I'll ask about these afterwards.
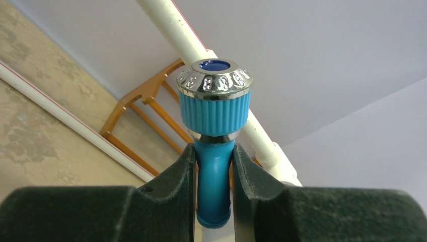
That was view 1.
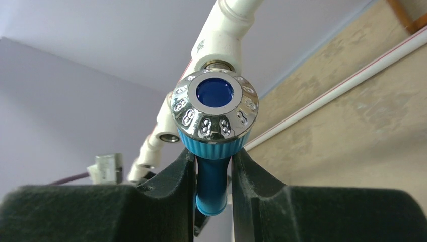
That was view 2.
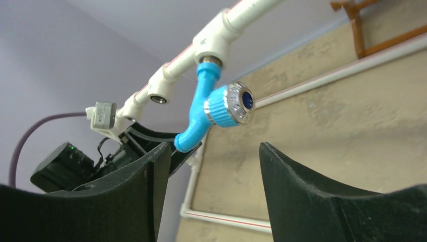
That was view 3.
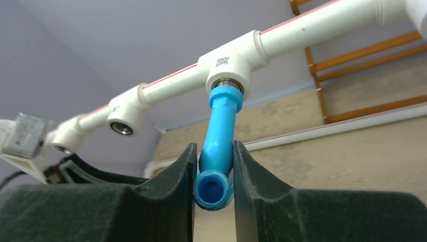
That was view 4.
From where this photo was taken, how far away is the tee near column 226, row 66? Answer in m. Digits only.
0.178
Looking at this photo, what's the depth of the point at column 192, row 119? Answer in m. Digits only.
0.907
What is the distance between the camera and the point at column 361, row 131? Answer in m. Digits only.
0.492
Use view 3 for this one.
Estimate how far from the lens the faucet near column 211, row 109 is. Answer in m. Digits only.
0.186
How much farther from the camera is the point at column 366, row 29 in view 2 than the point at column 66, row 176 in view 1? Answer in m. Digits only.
0.078
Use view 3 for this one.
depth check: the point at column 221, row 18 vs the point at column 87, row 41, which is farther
point at column 87, row 41
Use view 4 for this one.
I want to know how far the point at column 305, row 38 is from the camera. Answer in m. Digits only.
0.164
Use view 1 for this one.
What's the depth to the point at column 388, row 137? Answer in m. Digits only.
0.629
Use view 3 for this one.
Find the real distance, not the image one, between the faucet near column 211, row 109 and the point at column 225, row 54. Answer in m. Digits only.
0.083
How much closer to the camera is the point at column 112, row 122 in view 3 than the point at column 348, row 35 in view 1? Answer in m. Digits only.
0.252
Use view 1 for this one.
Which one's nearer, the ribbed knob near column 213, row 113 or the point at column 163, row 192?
point at column 163, row 192
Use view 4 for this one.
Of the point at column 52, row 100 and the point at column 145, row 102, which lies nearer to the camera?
point at column 145, row 102
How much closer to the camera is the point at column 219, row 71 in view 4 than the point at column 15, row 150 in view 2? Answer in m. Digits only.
0.452
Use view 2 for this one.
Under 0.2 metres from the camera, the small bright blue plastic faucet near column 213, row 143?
Yep
